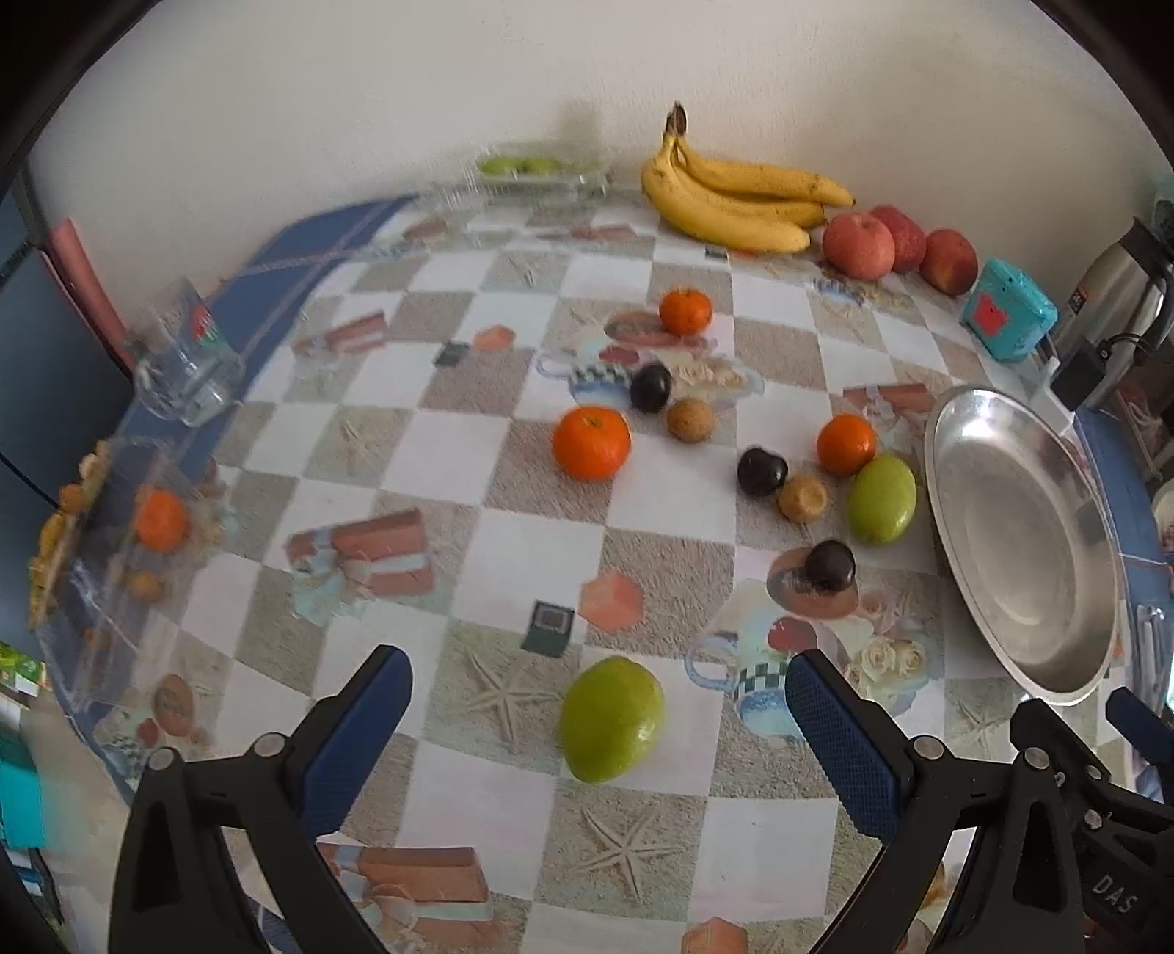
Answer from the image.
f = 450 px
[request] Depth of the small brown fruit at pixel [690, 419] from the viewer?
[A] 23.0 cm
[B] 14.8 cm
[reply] A
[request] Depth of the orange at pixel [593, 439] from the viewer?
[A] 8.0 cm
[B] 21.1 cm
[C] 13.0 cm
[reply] B
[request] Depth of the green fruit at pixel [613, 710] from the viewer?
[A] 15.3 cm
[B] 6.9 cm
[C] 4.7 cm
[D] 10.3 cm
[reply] A
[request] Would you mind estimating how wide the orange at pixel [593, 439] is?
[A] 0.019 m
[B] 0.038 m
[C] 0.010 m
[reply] B
